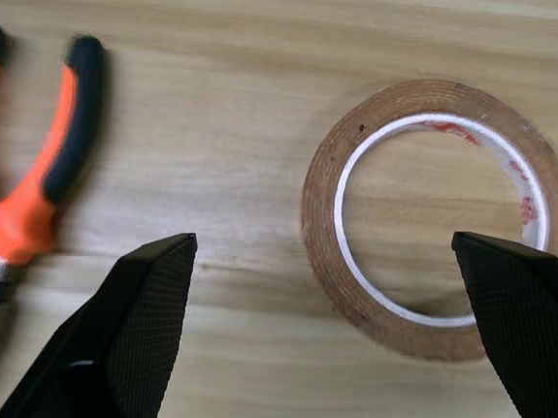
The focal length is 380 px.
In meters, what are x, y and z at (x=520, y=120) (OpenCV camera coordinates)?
(0.115, -0.042, 0.177)

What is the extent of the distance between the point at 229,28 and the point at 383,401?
17.9 cm

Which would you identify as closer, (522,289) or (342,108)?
(522,289)

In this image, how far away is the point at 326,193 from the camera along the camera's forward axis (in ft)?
0.551

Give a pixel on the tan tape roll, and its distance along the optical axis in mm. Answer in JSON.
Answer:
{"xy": [437, 214], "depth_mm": 171}

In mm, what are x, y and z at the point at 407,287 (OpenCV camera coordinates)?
(56, 35, 167)

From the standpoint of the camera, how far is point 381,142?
17.4 centimetres

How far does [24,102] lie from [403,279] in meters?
0.181

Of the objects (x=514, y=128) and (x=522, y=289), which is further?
(x=514, y=128)

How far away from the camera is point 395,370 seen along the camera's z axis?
0.159 meters

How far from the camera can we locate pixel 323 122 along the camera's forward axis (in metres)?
0.172

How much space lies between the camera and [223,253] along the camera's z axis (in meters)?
0.163

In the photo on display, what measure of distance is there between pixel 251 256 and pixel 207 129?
59 millimetres

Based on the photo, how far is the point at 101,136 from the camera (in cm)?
16.6

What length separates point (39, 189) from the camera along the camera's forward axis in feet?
0.491

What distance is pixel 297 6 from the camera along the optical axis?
181 millimetres

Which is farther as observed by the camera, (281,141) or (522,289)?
(281,141)

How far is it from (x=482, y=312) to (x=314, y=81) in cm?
12.4
